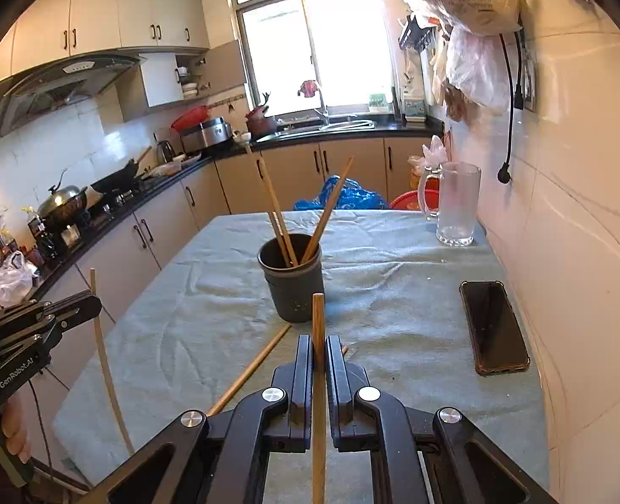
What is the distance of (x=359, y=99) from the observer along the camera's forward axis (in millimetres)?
1721

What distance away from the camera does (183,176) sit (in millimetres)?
1348

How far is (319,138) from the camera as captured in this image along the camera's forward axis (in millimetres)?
1399

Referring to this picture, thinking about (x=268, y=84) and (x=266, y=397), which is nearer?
(x=266, y=397)

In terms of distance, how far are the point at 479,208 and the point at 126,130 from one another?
2.12 meters

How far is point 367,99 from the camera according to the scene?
5.541ft

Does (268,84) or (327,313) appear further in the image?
(268,84)

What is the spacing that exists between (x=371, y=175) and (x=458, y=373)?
4.388ft

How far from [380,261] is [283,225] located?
0.19 meters

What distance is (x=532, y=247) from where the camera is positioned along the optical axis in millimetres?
424

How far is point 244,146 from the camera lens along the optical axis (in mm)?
1560

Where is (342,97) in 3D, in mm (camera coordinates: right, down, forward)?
(241, -1189, 1742)

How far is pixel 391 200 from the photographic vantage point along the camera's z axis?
1487 millimetres

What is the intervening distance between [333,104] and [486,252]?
1789mm

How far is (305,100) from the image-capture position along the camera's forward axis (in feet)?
6.00

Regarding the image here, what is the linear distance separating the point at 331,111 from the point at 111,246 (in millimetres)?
1709

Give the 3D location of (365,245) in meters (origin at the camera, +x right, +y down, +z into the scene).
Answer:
(0.106, -0.013, 0.498)

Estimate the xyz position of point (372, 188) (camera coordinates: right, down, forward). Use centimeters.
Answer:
(36.3, -37.7, 148.0)

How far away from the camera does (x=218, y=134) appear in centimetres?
159.1

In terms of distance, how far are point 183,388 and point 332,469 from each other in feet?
0.71

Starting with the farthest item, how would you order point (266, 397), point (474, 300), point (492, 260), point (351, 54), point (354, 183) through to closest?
point (351, 54)
point (354, 183)
point (492, 260)
point (474, 300)
point (266, 397)

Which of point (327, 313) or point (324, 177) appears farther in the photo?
point (324, 177)

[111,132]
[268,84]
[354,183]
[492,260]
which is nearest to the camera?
[492,260]
